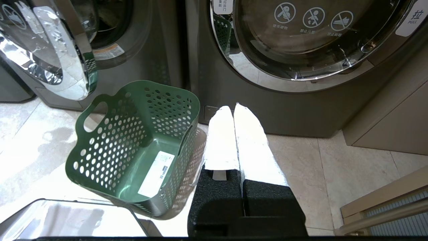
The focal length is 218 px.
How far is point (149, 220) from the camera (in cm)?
77.6
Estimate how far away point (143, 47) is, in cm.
71.6
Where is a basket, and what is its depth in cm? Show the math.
Position in the image: (167, 110)
Opposite edges: (111, 198), (156, 82)
Size in the image = sqrt((156 - 111)**2 + (198 - 82)**2) = 124 px
True size ~ 44.3 cm
Distance from the camera = focal length * true size / size in the image = 218 * 44.3 / 124 = 77.9 cm
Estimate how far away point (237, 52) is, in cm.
65.9
